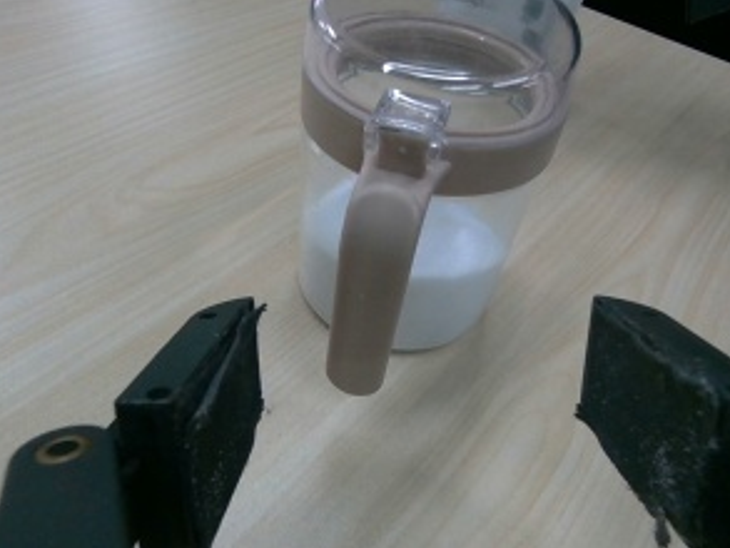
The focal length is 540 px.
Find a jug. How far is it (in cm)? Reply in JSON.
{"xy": [427, 183], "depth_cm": 12.8}
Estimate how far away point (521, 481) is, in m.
0.177
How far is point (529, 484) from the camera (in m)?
0.176
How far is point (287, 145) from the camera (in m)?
0.284
